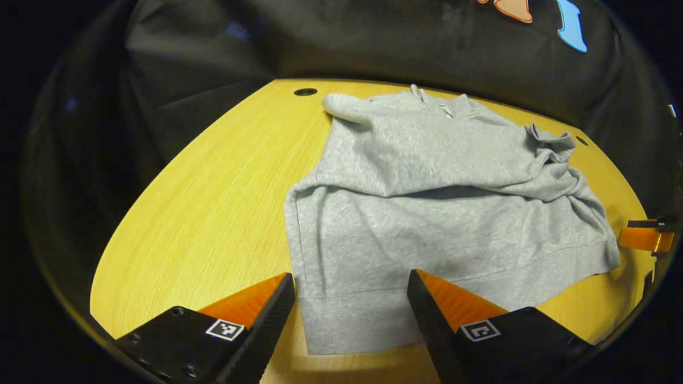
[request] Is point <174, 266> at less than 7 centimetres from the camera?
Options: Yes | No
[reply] No
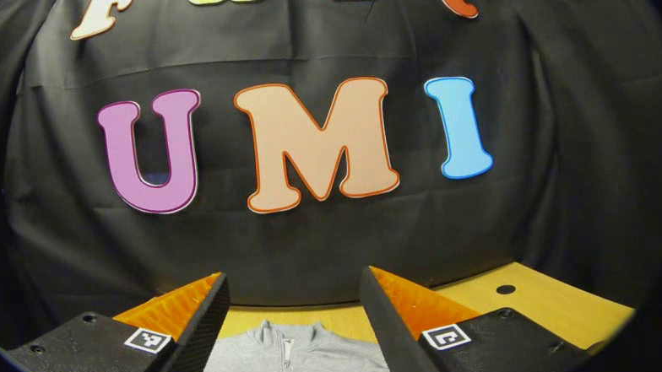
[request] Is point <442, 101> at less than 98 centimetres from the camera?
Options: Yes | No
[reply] Yes
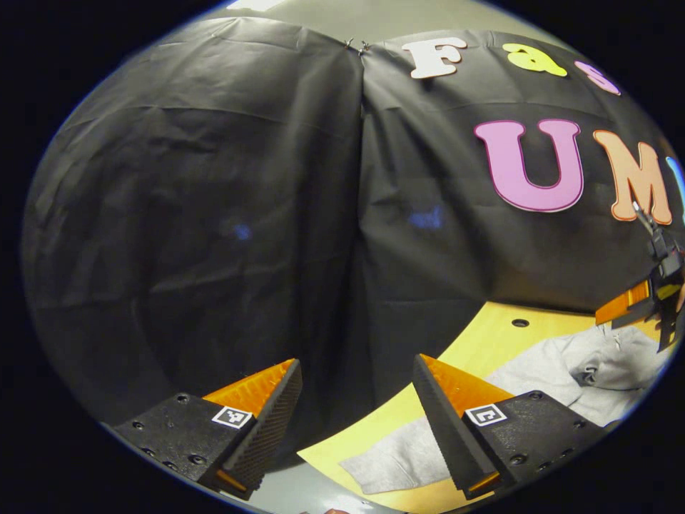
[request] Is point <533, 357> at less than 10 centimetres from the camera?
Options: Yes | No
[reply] No
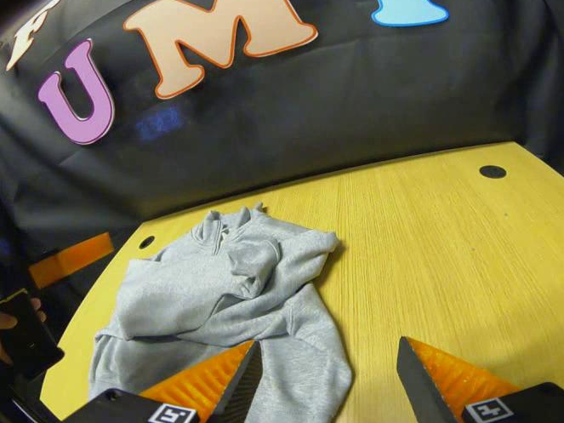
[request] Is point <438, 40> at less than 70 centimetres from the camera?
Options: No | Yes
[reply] Yes
